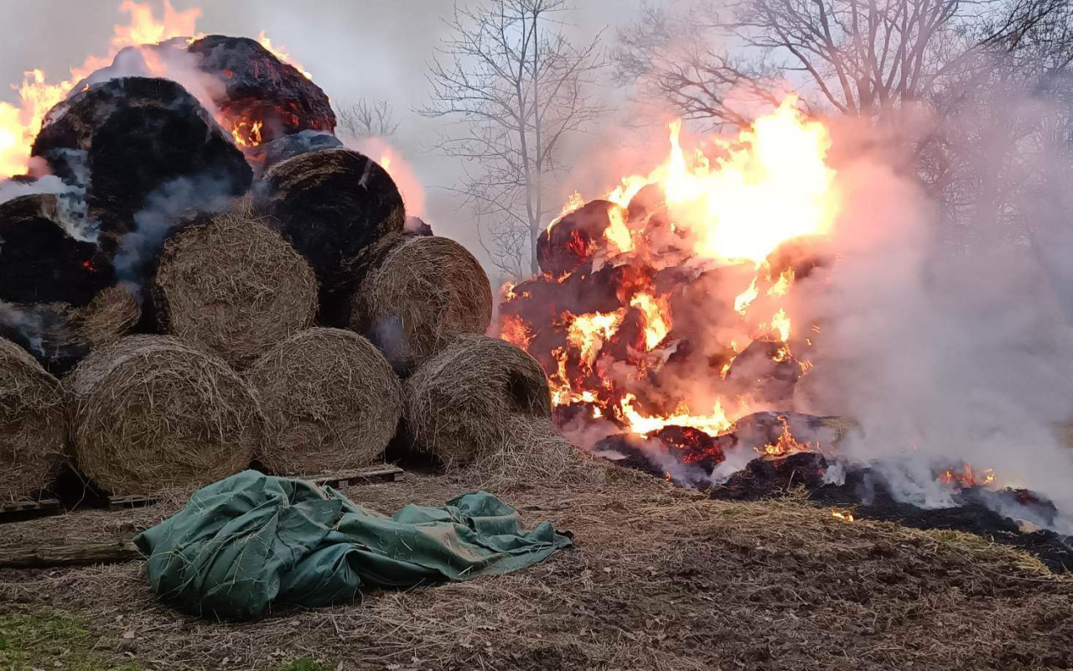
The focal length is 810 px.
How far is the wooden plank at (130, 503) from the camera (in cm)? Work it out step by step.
Edges: (108, 502), (158, 501)
True size ≈ 35.4 cm
Size in pixels = √((158 − 108)² + (502 − 501)²) = 50 px
Depth = focal length × true size / size in pixels = 810 × 35.4 / 50 = 573.5 cm
